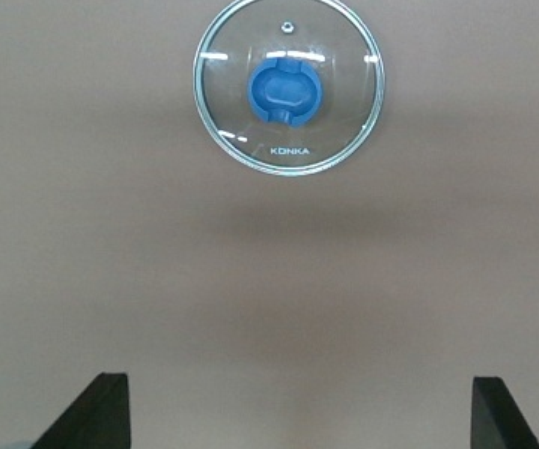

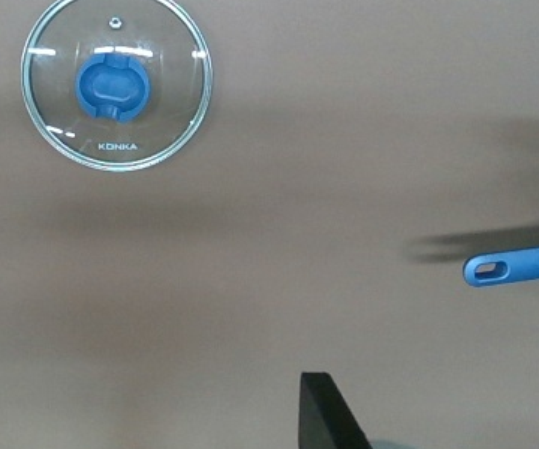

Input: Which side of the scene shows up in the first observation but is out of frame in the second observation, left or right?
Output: left
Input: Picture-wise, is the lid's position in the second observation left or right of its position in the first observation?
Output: left
